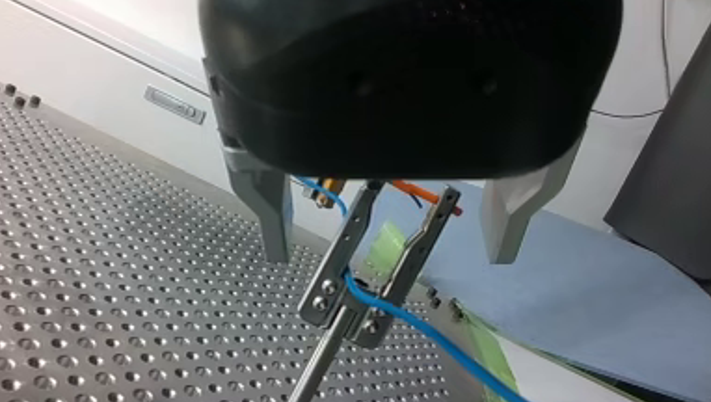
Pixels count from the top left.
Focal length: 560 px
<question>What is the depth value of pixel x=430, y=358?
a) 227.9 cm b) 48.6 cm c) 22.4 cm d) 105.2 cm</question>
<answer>b</answer>
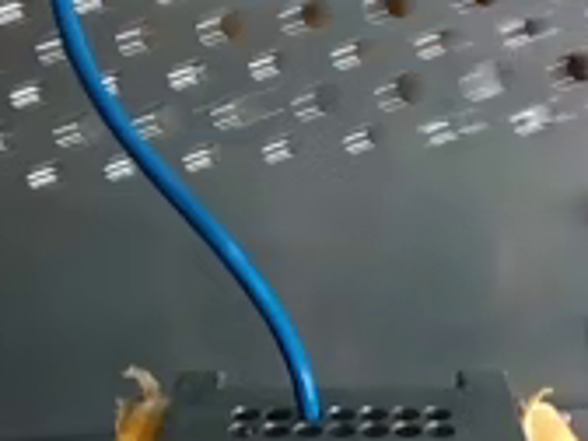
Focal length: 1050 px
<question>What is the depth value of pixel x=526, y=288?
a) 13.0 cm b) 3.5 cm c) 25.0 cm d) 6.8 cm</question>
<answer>c</answer>
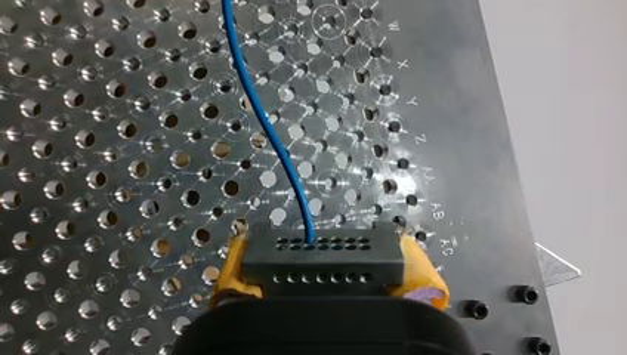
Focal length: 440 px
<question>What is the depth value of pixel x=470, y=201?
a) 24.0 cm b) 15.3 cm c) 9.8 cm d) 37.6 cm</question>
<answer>a</answer>
